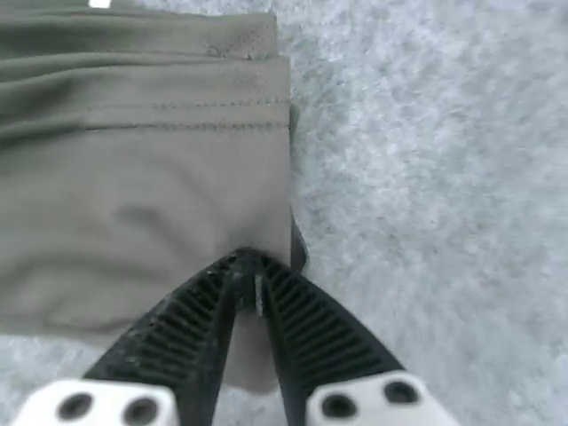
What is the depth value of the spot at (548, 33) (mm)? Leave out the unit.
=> 153
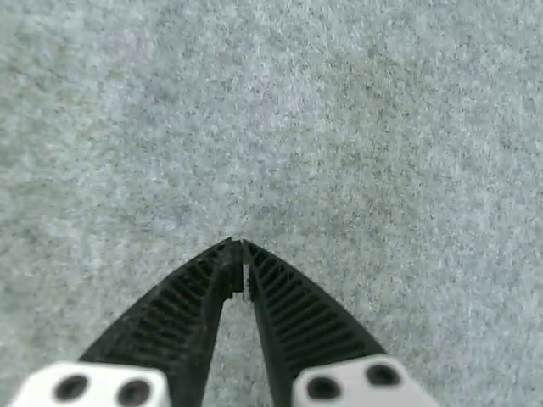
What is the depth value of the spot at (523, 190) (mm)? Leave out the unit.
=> 207
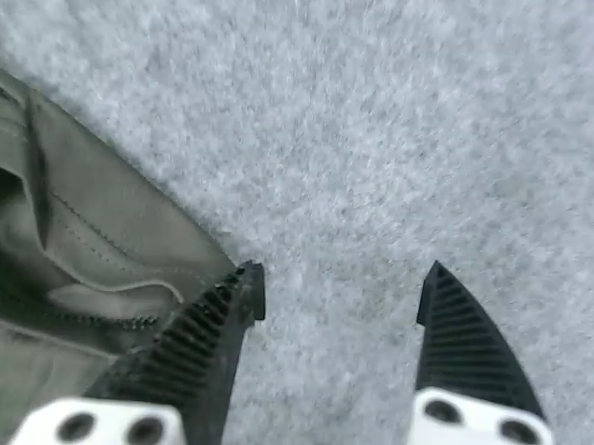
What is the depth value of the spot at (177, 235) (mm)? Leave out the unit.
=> 160
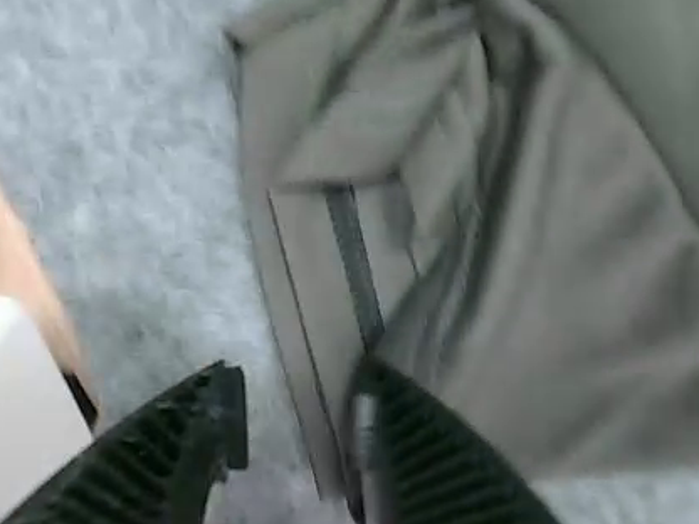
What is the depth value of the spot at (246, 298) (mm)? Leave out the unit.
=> 170
